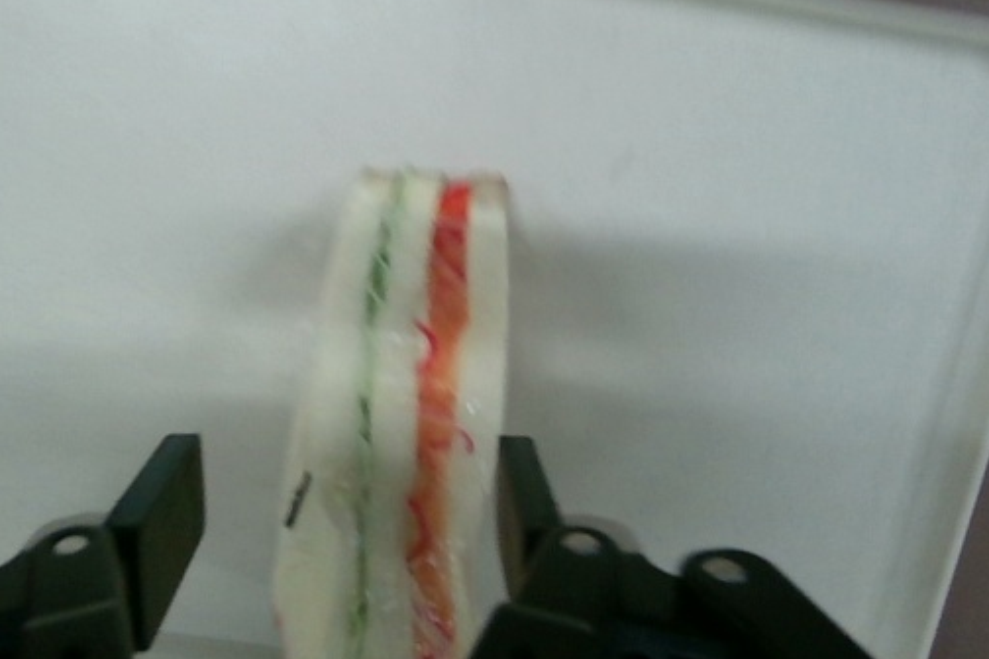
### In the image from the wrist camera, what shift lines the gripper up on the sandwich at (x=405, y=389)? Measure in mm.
right by 11, up by 5

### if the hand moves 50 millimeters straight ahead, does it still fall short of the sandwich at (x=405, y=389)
No

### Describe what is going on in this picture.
Two dark gripper jaws are open near the bottom of the view, on either side of a layered item in clear wrapping. It rests on a plain white surface with a raised rim visible at the right and top. The picture is slightly blurry, and soft shadows fall on the white surface.

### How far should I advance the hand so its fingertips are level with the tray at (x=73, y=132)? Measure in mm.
89

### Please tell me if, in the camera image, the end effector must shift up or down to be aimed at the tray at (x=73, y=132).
up

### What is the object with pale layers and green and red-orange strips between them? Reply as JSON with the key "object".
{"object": "sandwich"}

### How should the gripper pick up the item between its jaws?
Close the jaws gently on its two sides, using light force so the soft food isn't crushed.

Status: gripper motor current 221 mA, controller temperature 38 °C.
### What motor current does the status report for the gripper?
The gripper motor current is 221 mA.

